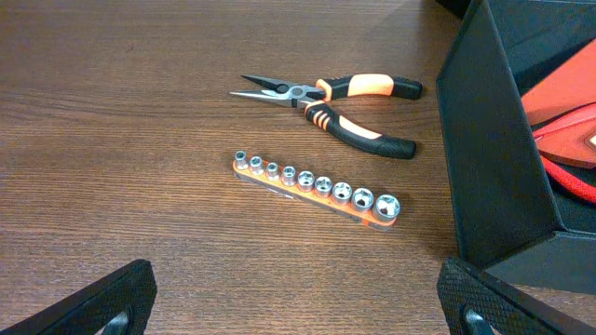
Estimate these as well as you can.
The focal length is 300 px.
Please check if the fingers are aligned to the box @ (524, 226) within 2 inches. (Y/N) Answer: N
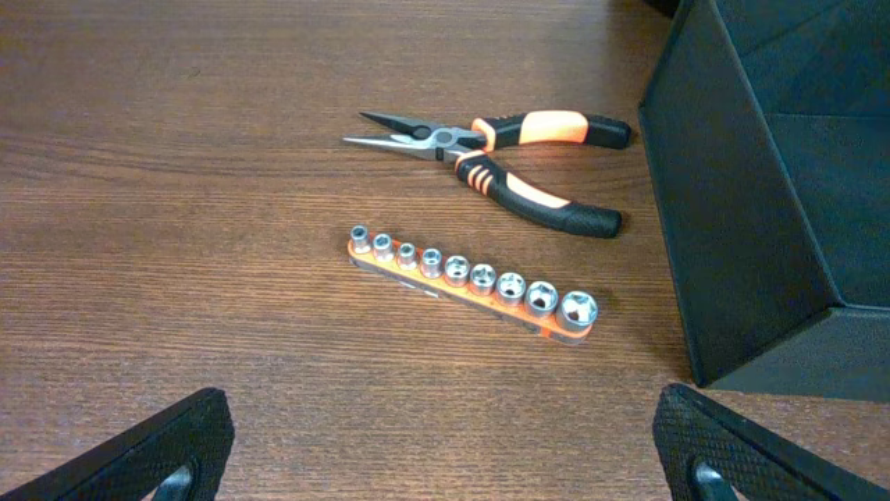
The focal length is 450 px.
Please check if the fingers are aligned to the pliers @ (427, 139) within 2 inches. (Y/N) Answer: Y
